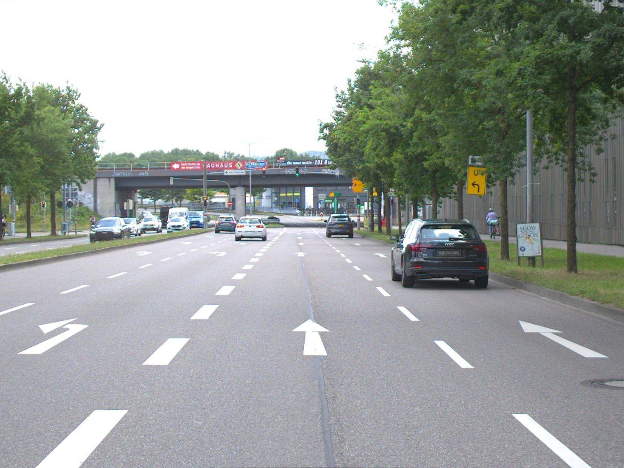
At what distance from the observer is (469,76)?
128 feet

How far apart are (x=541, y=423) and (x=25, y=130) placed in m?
72.3

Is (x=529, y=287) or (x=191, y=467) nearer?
(x=191, y=467)

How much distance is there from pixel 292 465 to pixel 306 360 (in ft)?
18.6

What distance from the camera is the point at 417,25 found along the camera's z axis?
41024mm

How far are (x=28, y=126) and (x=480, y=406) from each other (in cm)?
7145

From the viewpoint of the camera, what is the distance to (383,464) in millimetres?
8113

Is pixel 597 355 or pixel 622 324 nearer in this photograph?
pixel 597 355

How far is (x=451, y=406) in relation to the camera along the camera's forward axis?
415 inches

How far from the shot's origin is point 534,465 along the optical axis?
26.7 feet

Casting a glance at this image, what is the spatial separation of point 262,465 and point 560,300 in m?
16.3

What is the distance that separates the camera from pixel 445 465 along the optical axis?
8.20m

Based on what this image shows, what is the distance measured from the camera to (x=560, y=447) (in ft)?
28.6

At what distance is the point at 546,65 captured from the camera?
27576 mm

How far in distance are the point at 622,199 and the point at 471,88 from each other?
18.1 meters

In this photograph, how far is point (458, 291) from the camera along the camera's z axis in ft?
86.4

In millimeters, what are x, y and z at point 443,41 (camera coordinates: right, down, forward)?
(3938, -5708, 39980)

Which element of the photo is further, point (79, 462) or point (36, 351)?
point (36, 351)

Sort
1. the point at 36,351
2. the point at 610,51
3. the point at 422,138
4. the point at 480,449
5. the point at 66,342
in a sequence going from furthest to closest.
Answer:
1. the point at 422,138
2. the point at 610,51
3. the point at 66,342
4. the point at 36,351
5. the point at 480,449

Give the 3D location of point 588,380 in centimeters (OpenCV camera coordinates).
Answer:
(256, 135, 1241)

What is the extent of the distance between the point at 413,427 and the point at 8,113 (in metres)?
71.0

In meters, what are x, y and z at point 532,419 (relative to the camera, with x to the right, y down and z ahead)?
(1.64, 1.37, 9.91)

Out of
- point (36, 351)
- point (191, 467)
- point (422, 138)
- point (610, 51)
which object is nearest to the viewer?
point (191, 467)
